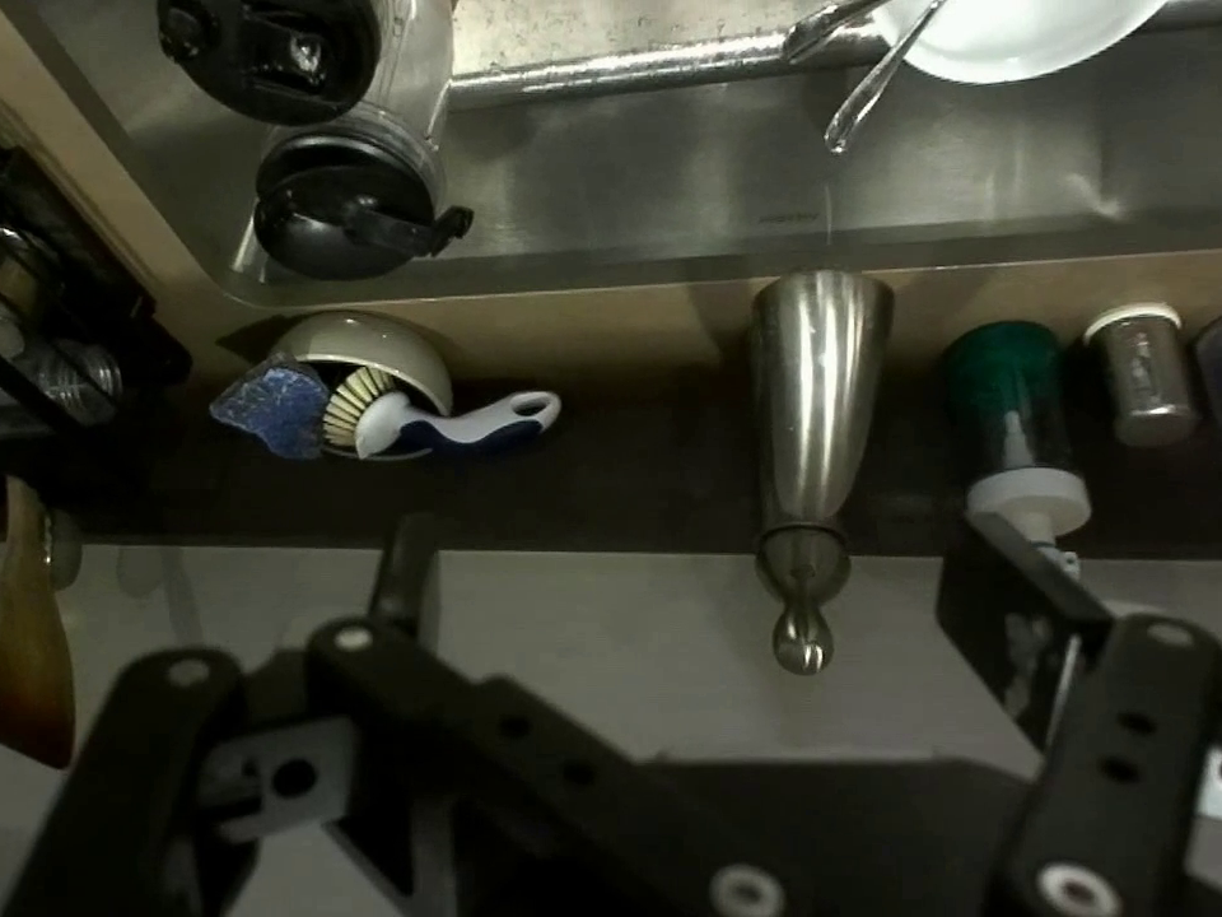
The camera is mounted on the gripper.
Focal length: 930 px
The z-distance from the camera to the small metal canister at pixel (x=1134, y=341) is 51.7 centimeters.
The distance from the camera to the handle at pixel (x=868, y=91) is 55.4 centimeters.
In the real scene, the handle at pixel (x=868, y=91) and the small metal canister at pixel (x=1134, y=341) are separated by 20.7 centimeters, point to point.
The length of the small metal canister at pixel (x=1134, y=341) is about 7.9 centimeters.
